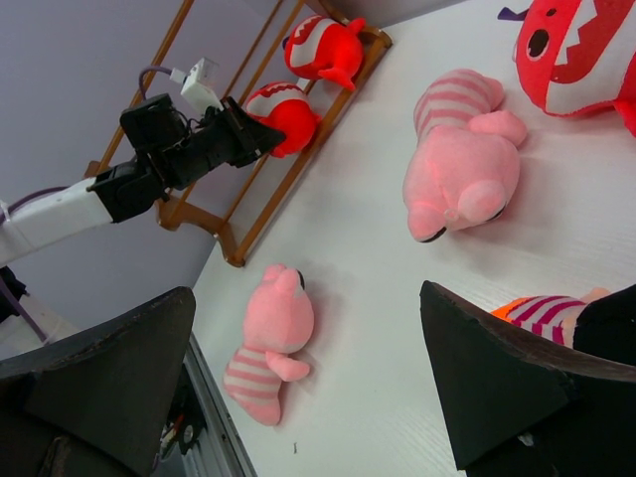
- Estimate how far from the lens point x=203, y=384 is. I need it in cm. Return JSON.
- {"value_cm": 69.2}
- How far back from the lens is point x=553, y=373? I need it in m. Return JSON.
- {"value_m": 0.065}
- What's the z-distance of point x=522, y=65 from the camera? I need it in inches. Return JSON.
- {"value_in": 13.1}
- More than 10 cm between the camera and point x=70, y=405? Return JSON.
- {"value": false}
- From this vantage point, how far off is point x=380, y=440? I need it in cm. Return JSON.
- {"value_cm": 37.5}
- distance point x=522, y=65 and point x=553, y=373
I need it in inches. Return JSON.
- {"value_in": 13.6}
